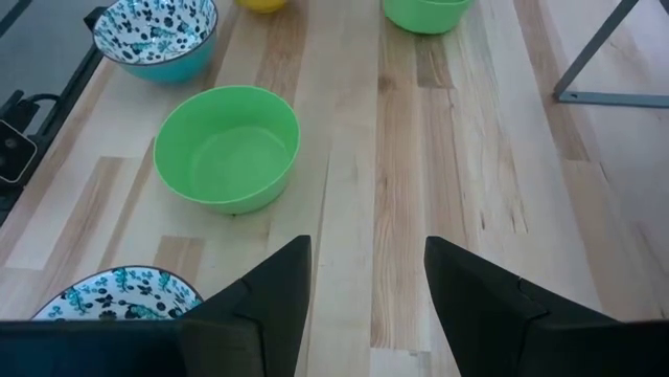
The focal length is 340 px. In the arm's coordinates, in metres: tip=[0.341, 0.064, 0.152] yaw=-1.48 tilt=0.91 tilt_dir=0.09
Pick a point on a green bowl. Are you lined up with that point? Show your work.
Green bowl: at (226, 148)
Where the gripper would land, going straight down: (349, 331)
Gap right in the picture: about -0.116 m
Gap up in the picture: about 0.161 m
Picture right, in the arm's axes = (cos(yaw), sin(yaw)) = (cos(-1.48), sin(-1.48)) = (0.091, -0.996)
Picture up, in the arm's axes = (-sin(yaw), cos(yaw)) = (0.996, 0.091)
Move = gap right * picture right + gap up * picture up = -0.116 * (0.091, -0.996) + 0.161 * (0.996, 0.091) = (0.150, 0.130) m
Goal = tip + move = (0.341, 0.064) + (0.150, 0.130) = (0.491, 0.194) m
Distance to move = sqrt(0.150^2 + 0.130^2) = 0.198 m
Lined up (within 0.02 m)? 0.198 >= 0.02, so no
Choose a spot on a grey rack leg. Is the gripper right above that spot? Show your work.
Grey rack leg: at (570, 97)
Where the gripper would land, going straight down: (349, 331)
Gap right in the picture: about 0.237 m
Gap up in the picture: about 0.229 m
Picture right, in the arm's axes = (cos(yaw), sin(yaw)) = (cos(-1.48), sin(-1.48)) = (0.091, -0.996)
Picture up, in the arm's axes = (-sin(yaw), cos(yaw)) = (0.996, 0.091)
Move = gap right * picture right + gap up * picture up = 0.237 * (0.091, -0.996) + 0.229 * (0.996, 0.091) = (0.250, -0.215) m
Goal = tip + move = (0.341, 0.064) + (0.250, -0.215) = (0.591, -0.151) m
Distance to move = sqrt(0.250^2 + (-0.215)^2) = 0.330 m
Lined up (within 0.02 m)? 0.330 >= 0.02, so no
